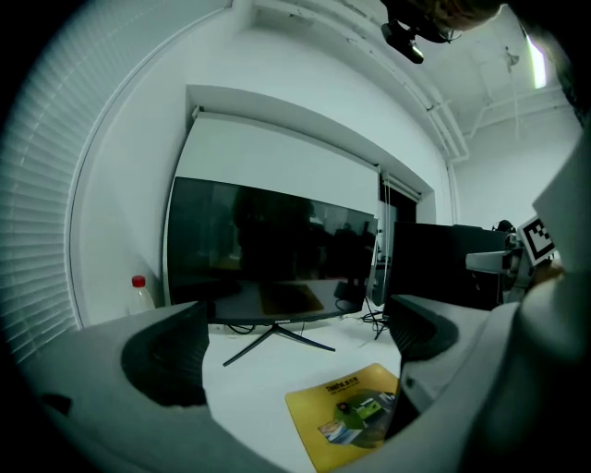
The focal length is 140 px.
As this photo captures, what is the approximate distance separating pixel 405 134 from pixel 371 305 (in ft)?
4.964

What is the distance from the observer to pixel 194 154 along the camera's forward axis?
0.518 metres

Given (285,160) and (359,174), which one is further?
(359,174)

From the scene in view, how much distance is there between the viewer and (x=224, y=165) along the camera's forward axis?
57.6 cm

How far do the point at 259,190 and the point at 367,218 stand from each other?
351 mm

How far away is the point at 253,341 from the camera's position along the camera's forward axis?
0.375 meters

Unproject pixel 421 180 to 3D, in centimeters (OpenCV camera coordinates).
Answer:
(115.3, -51.6, 102.5)

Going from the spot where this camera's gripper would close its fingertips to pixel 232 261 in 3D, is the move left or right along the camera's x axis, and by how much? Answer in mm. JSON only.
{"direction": "left", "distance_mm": 167}

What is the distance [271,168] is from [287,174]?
0.086 metres

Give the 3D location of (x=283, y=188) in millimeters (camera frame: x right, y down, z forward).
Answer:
(-84, -234, 684)

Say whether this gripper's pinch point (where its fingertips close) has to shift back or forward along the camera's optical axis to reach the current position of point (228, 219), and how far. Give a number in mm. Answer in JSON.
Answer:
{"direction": "forward", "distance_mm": 187}

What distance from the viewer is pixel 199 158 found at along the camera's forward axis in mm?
528

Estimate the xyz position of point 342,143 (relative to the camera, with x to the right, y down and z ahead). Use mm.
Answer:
(277, -598, 797)

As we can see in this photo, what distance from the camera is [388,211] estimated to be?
3.554ft

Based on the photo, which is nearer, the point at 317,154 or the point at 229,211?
the point at 229,211

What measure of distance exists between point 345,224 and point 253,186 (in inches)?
18.43

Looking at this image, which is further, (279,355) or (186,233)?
(279,355)

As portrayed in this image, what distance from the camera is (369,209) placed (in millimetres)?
915

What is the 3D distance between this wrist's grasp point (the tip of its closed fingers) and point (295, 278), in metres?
0.265

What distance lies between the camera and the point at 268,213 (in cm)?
32.8

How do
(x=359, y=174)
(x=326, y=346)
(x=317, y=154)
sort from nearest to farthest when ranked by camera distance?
(x=326, y=346) < (x=317, y=154) < (x=359, y=174)

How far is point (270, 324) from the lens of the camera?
35.5 centimetres

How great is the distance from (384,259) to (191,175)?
151.1cm

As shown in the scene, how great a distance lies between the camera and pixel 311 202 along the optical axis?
365 mm

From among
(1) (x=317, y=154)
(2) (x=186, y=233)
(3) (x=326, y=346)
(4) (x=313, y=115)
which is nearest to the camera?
(2) (x=186, y=233)

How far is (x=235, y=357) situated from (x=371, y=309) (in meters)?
0.580

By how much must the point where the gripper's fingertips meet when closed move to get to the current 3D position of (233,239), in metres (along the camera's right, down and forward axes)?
(-0.161, -0.043, 0.194)
